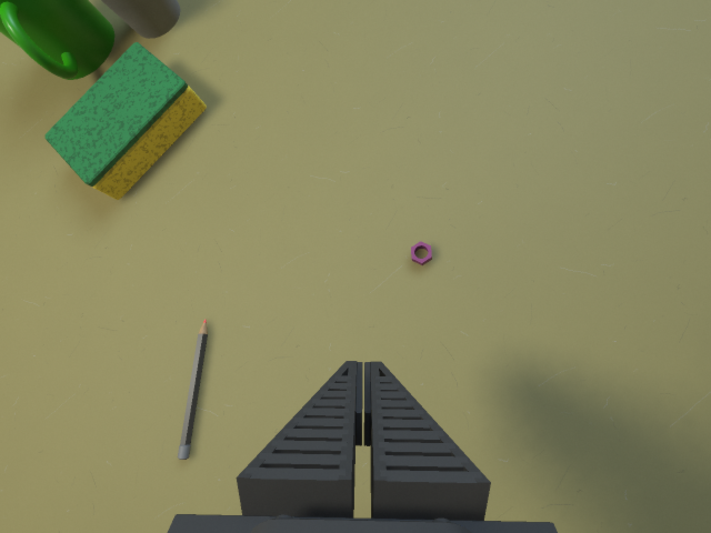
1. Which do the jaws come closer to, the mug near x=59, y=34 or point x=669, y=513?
point x=669, y=513
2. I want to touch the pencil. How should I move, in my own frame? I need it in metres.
left: 0.112, then down: 0.084, then forward: 0.087
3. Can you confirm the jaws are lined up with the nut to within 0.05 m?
Yes
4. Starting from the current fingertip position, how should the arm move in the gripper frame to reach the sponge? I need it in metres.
left: 0.181, then up: 0.079, then forward: 0.194
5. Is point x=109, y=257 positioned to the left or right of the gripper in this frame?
left
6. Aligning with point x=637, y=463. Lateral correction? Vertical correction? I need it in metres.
right: 0.145, then down: 0.082
